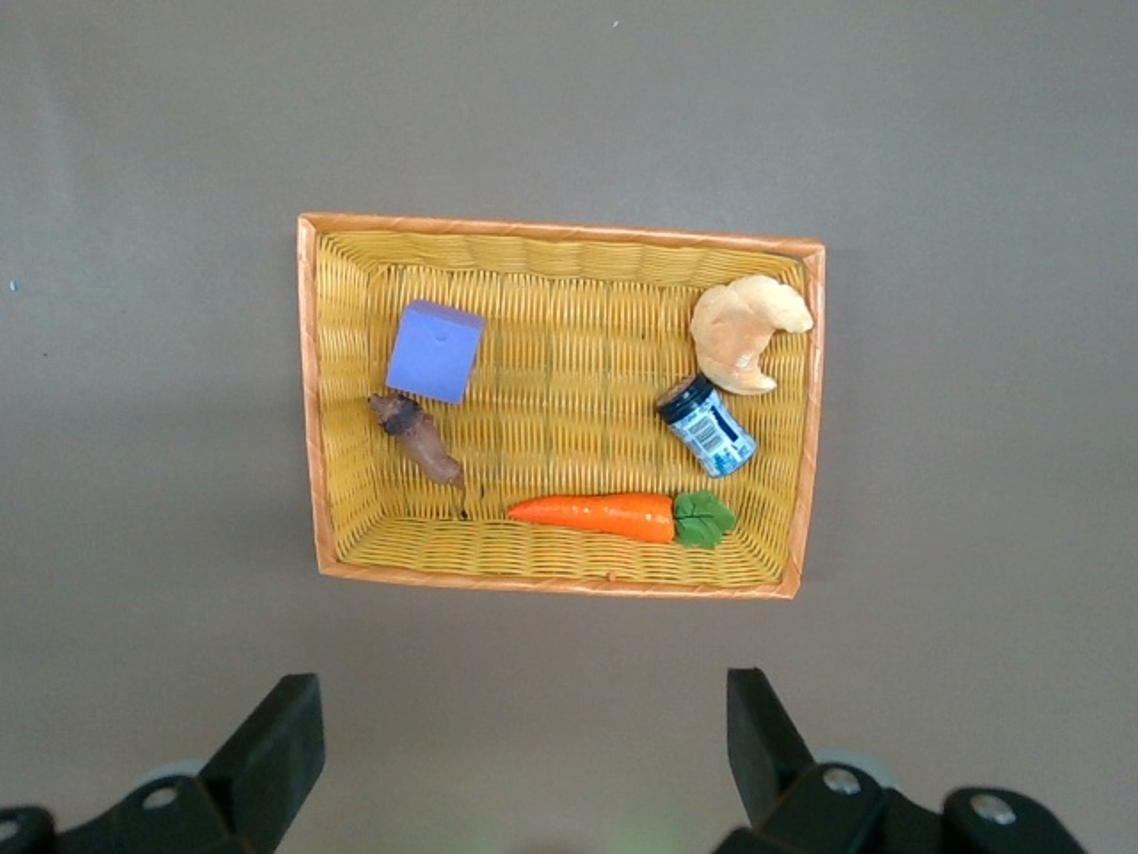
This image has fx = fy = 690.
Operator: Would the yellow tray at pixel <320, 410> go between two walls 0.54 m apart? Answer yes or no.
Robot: Yes
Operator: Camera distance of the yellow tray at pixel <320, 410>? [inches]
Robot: 20.7 in
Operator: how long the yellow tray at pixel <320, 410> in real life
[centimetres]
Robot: 39.7 cm
